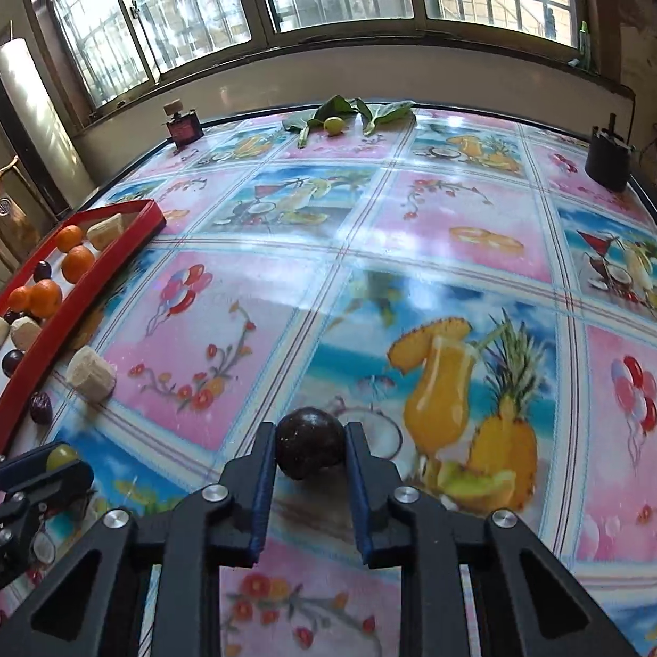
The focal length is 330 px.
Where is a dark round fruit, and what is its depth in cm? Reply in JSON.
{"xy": [310, 436], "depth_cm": 10.7}
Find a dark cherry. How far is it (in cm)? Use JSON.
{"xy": [40, 409], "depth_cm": 16.5}
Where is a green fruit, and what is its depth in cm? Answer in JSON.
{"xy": [333, 125], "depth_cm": 32.8}
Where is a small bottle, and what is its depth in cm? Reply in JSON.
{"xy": [185, 128], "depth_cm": 44.7}
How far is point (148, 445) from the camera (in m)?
0.151
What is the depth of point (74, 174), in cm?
131.2
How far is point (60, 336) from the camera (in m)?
0.202
